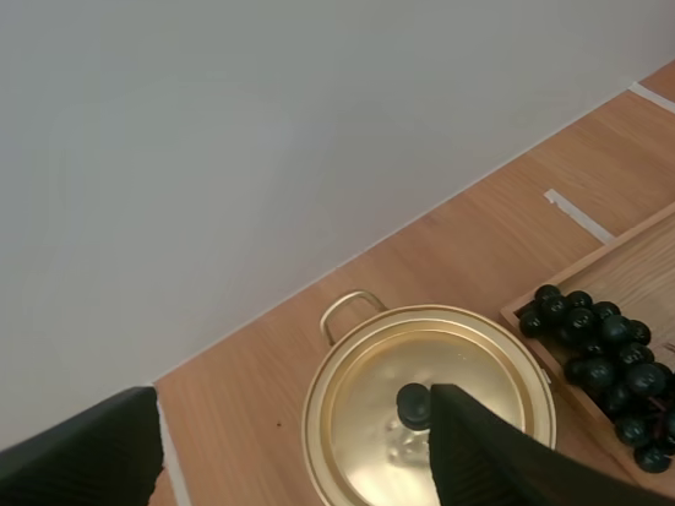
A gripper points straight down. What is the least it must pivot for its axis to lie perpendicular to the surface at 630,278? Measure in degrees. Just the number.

1

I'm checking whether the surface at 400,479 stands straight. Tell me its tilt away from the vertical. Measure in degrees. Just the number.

80

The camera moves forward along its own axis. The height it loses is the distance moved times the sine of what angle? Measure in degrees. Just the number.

50

